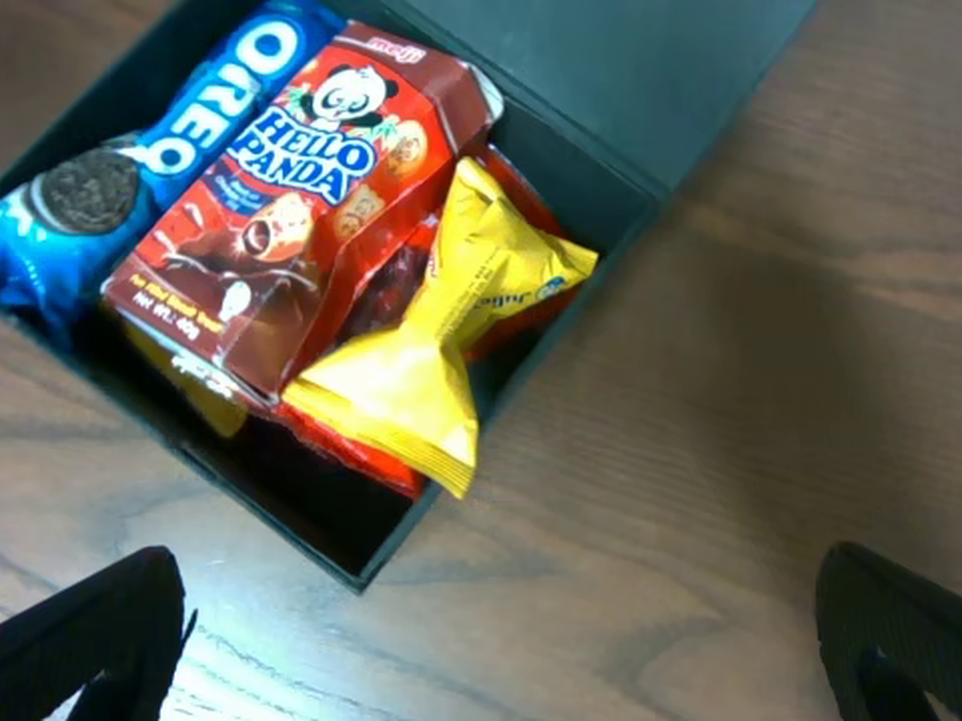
<question>how far to the blue packet located at <43, 243> from the fingertips
Reply in plain English.</question>
<answer>Straight-line range from the fingertips to the blue packet located at <43, 243>: 0.205 m.</answer>
<question>how far to the small yellow-printed packet located at <385, 391> from the fingertips
Reply in plain English.</question>
<answer>Straight-line range from the fingertips to the small yellow-printed packet located at <385, 391>: 0.121 m.</answer>
